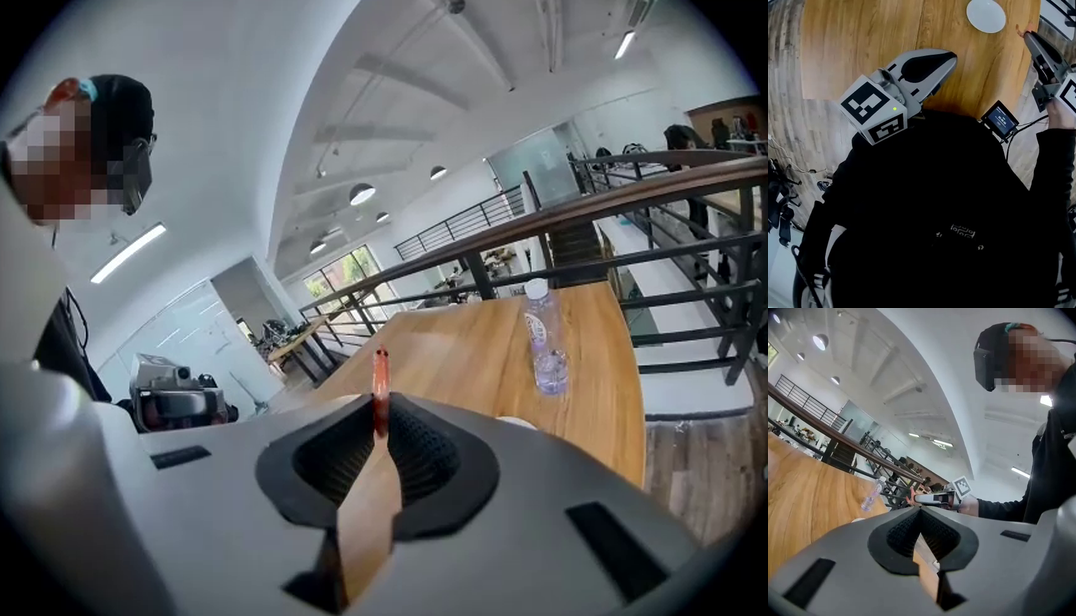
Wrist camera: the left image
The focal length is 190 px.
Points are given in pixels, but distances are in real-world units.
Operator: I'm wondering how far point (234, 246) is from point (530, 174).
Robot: Best guess: 6.60 metres.
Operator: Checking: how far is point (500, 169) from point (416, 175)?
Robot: Best guess: 2.35 metres.
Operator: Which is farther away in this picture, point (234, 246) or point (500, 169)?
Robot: Point (500, 169) is deeper.
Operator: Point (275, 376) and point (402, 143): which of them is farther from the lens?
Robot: Looks like point (402, 143).
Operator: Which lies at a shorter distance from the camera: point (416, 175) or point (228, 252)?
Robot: Point (228, 252) is closer to the camera.
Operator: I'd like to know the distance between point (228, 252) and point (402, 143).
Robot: Close to 3.97 metres.
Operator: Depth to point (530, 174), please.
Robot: Roughly 3.50 metres from the viewpoint.
